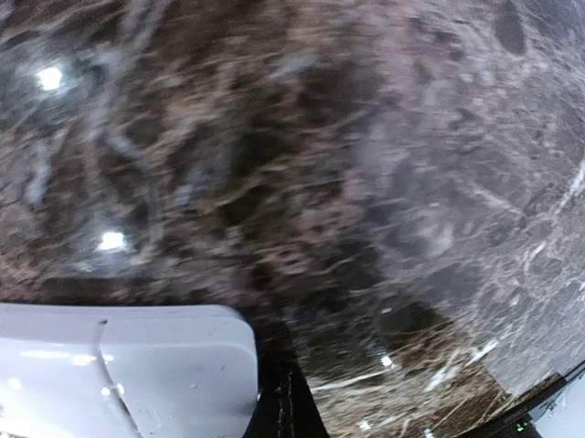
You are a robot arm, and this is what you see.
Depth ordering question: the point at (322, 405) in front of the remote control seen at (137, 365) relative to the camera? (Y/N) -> N
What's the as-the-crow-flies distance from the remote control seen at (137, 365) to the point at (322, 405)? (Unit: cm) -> 7.6 cm
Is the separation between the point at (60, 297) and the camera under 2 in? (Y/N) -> N
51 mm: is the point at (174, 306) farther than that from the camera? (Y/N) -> Y
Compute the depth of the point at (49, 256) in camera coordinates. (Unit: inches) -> 2.5 in
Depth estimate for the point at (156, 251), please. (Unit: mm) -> 69 mm
